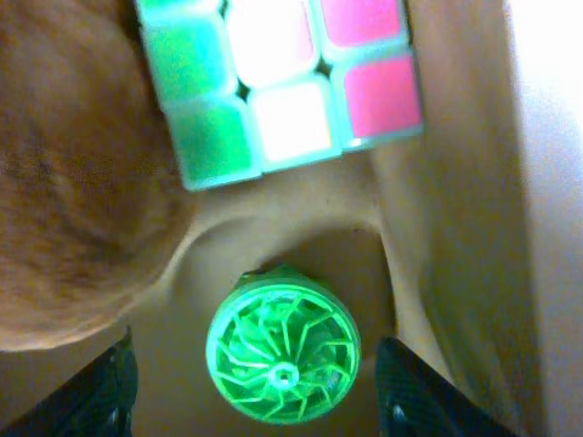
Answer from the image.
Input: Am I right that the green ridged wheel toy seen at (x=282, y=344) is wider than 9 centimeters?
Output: No
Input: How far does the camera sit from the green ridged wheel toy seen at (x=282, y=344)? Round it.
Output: I'd estimate 13 centimeters.
